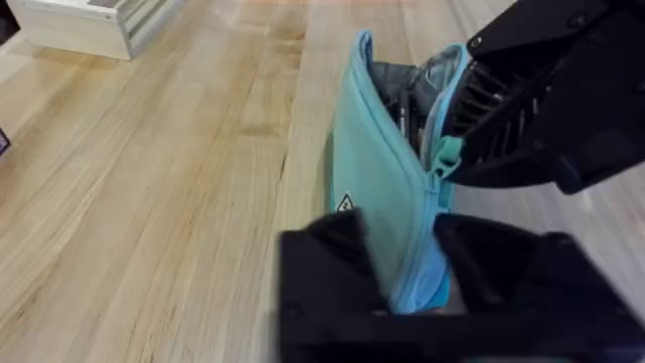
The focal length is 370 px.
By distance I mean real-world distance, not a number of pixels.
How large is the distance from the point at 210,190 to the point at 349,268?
20.1cm

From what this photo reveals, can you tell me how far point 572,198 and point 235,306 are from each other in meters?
0.31

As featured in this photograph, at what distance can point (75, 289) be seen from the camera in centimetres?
23.7

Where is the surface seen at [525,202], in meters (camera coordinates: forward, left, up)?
(0.324, -0.182, -0.015)

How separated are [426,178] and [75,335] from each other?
225 mm

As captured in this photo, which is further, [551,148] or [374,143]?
[374,143]

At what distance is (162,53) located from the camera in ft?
1.35

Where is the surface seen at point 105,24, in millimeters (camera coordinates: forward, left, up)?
(368, 214, 161)

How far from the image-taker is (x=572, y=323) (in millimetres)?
97

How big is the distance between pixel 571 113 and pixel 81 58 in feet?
1.46

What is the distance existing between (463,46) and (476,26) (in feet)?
0.95

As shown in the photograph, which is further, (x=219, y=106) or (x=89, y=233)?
(x=219, y=106)

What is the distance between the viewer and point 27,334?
218 mm

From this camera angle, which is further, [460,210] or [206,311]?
[460,210]

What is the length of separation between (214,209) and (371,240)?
0.13 metres

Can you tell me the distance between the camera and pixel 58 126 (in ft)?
1.07

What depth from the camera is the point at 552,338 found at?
0.303 feet

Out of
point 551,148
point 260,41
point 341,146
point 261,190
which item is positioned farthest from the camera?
point 260,41

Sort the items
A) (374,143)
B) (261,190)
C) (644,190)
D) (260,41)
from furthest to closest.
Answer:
(260,41)
(644,190)
(261,190)
(374,143)

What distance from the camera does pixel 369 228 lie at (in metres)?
0.23

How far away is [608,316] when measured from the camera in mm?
102

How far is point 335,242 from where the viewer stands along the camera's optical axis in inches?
5.51

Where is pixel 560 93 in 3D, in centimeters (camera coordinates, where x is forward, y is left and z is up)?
(13.9, -9.1, 3.5)
